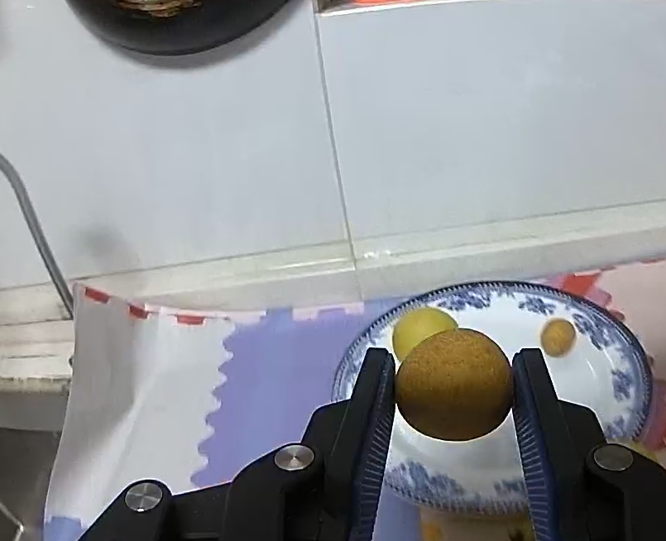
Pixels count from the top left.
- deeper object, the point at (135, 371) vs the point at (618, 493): point at (135, 371)
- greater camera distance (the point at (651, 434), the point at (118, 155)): point at (118, 155)
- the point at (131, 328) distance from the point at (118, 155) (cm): 14
